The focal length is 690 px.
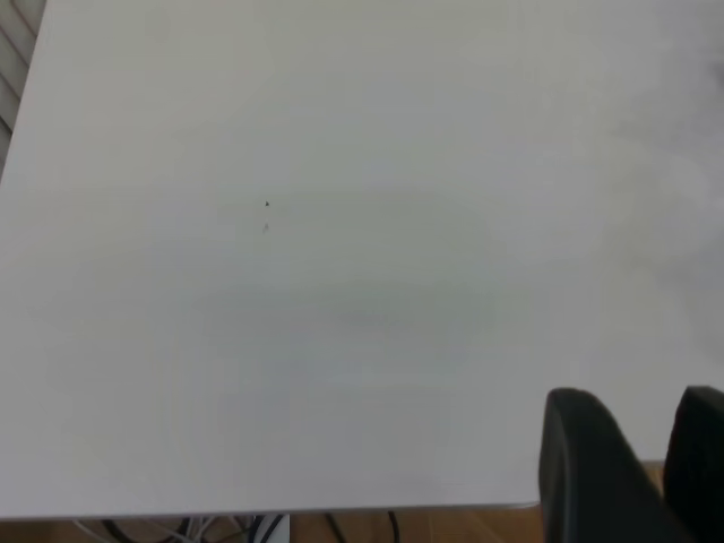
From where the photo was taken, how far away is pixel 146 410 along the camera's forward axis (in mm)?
490

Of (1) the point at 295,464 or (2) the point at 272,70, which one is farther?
(2) the point at 272,70

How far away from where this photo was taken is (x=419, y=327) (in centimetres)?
51.2

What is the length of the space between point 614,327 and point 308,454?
23.9 centimetres

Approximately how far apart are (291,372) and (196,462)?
0.287 feet

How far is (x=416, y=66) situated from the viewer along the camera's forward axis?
0.619m

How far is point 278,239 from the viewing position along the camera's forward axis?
1.795ft

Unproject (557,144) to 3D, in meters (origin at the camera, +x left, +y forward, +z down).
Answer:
(-0.156, 0.579, -0.113)

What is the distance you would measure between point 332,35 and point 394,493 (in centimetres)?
40.8

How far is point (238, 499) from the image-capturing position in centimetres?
46.3

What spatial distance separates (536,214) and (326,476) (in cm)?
25.9

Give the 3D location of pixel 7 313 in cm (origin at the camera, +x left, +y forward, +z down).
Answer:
(27.2, 52.5, 2.6)

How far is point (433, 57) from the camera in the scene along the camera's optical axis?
623mm

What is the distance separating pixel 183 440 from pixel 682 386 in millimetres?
348

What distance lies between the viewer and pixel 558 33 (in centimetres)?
63.0

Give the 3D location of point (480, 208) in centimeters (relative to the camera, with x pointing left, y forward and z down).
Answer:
(-8.8, 55.4, -5.7)

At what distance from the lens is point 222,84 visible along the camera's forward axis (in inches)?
24.21

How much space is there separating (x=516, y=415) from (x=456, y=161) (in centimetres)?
21.6

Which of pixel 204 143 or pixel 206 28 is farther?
pixel 206 28

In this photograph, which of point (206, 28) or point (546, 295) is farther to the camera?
point (206, 28)

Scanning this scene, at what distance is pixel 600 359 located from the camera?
0.498 m

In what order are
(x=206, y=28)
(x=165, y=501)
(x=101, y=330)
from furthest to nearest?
(x=206, y=28) > (x=101, y=330) > (x=165, y=501)

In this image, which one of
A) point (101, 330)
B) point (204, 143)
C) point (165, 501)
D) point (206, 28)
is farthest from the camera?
point (206, 28)
